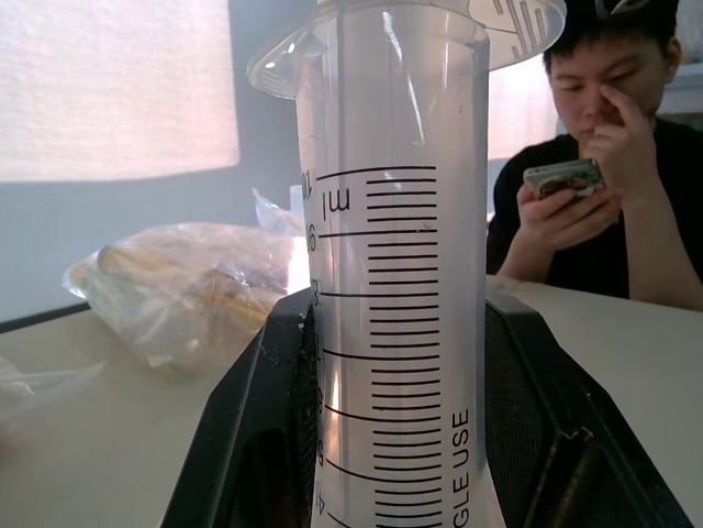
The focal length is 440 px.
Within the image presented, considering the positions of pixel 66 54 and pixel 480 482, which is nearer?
pixel 480 482

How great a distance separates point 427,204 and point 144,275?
404 millimetres

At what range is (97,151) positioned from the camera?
73.0 cm

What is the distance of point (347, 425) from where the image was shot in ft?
0.278

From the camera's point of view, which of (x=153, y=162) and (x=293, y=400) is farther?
(x=153, y=162)

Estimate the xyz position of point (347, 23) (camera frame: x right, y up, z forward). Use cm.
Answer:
(0.0, 4.3, 7.7)

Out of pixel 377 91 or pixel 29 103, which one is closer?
pixel 377 91

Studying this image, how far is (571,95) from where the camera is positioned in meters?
0.569

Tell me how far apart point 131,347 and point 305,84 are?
0.360 metres

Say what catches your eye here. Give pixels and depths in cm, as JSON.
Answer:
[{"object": "syringe", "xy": [402, 331], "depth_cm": 7.9}]

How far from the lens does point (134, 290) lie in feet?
1.325

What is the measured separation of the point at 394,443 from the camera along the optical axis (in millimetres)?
81

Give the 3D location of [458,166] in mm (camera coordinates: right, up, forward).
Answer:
(20, 18, 80)

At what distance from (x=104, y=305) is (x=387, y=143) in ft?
1.397

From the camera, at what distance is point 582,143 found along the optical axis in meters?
0.580

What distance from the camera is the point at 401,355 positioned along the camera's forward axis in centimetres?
7.9

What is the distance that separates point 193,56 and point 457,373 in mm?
871

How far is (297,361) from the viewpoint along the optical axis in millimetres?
74
